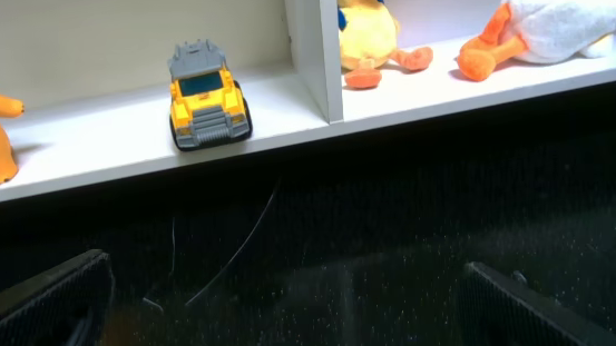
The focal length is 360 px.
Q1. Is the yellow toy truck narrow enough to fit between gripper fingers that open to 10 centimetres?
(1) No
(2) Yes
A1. (2) Yes

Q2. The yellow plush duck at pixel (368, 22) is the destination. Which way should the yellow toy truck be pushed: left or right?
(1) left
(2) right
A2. (2) right

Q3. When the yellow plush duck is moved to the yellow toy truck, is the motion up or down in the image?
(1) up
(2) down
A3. (2) down

